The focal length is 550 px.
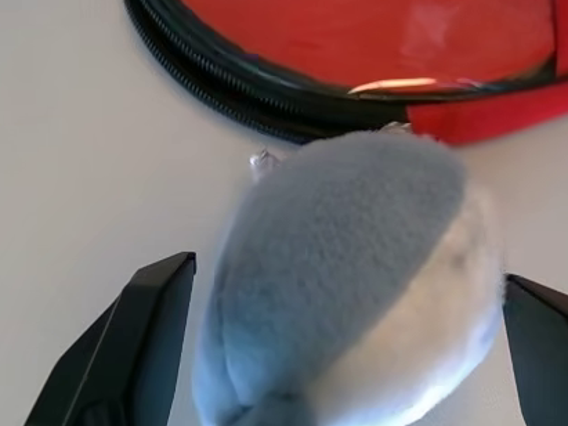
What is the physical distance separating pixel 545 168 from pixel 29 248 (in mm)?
176

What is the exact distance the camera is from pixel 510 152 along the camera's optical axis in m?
0.191

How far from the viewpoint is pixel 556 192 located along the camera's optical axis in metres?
0.186

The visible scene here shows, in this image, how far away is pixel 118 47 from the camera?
205mm

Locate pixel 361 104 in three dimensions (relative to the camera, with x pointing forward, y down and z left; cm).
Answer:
(17.3, -3.4, -2.4)

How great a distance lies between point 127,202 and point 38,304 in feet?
0.139

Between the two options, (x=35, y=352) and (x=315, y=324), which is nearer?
(x=315, y=324)

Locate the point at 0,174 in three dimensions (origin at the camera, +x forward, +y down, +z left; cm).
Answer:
(18.6, -1.2, 9.4)

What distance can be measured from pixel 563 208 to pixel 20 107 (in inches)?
7.51

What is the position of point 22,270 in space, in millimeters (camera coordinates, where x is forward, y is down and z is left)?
(175, 18, 83)

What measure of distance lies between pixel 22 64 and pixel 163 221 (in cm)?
8.0

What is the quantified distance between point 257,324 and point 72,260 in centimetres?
9.2

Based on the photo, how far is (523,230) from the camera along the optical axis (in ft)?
0.596

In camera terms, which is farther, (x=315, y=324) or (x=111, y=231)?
(x=111, y=231)

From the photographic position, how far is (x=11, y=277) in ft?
0.571

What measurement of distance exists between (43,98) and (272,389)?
0.143 meters

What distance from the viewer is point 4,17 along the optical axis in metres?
0.208

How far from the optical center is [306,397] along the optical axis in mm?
103

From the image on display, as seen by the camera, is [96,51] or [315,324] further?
[96,51]

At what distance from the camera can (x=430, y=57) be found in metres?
0.180

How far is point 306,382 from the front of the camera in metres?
0.103
